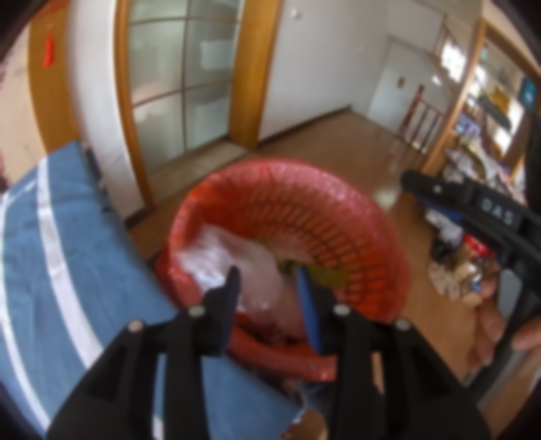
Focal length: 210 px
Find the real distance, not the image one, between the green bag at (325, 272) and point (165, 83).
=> approx. 131 centimetres
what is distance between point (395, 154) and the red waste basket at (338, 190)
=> approx. 281 centimetres
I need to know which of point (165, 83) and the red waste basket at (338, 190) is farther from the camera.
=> point (165, 83)
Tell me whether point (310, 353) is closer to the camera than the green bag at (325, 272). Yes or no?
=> yes
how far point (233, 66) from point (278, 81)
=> approx. 37 centimetres
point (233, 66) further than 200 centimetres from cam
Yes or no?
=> no
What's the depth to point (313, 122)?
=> approx. 237 centimetres
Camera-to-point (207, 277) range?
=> approx. 17 centimetres
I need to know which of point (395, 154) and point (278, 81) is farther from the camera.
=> point (395, 154)
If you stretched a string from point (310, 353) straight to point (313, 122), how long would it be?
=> approx. 266 centimetres
